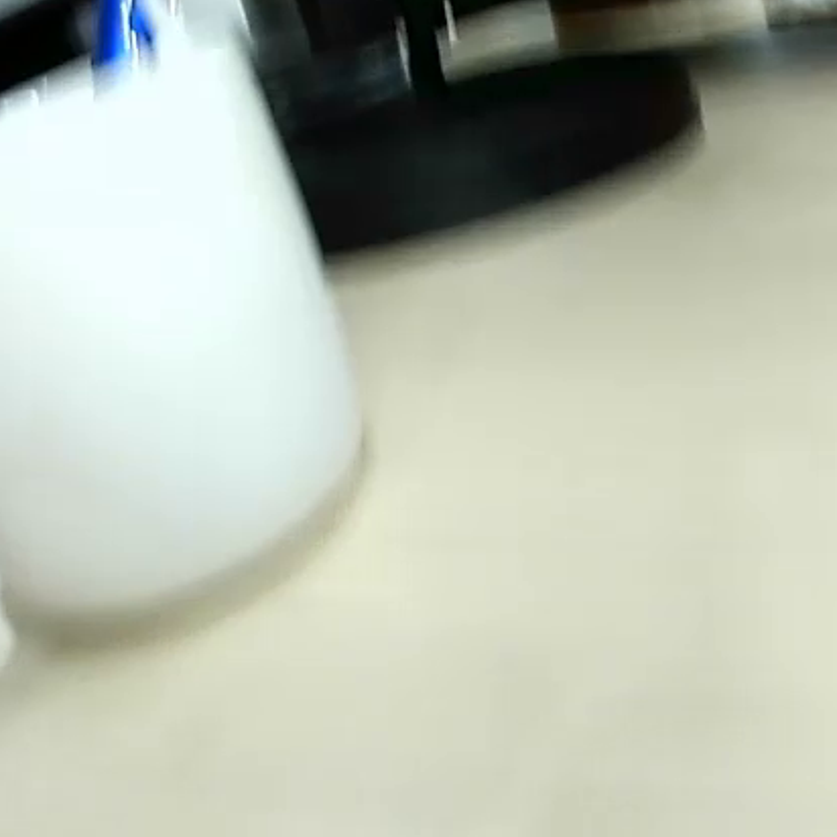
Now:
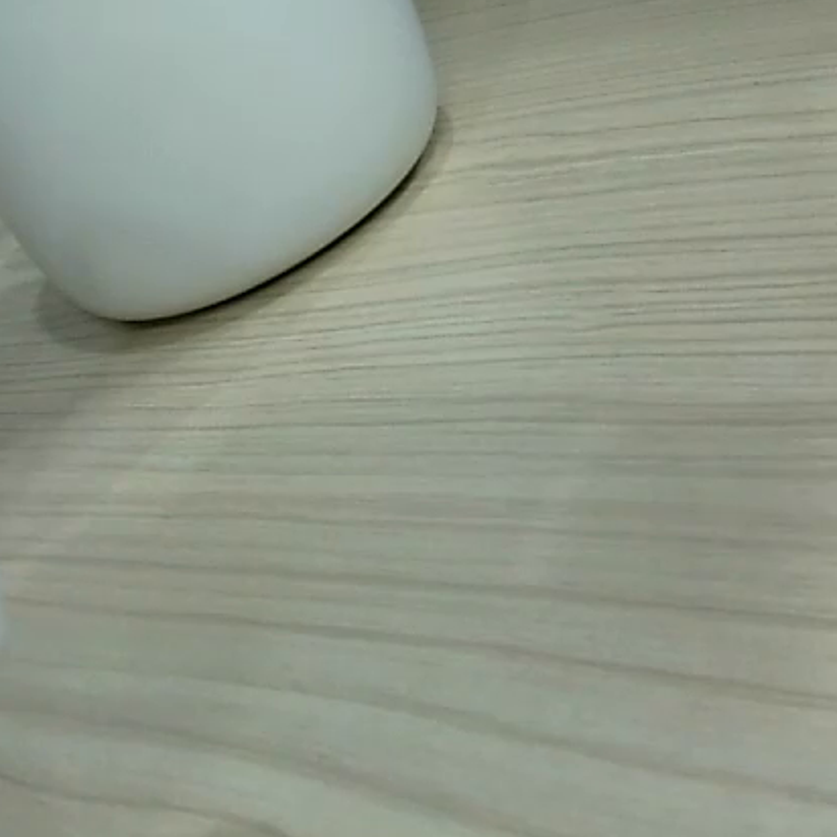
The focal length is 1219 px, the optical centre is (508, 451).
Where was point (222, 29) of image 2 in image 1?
[147, 357]
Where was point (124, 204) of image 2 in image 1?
[50, 516]
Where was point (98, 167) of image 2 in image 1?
[25, 478]
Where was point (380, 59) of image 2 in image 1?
[306, 389]
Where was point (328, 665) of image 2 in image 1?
out of view
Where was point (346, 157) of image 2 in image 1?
[266, 489]
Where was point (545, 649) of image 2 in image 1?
out of view
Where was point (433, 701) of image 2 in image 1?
out of view
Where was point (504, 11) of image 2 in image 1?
[446, 307]
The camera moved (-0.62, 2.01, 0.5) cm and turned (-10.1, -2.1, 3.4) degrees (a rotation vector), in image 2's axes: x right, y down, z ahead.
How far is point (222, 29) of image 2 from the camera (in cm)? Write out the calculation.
Match in image 1: (147, 357)
Lens distortion: too large to triangulate
Estimated depth ≈ 15.5 cm
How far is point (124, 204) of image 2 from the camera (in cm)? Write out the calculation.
Match in image 1: (50, 516)
Lens distortion: too large to triangulate
Estimated depth ≈ 16.9 cm
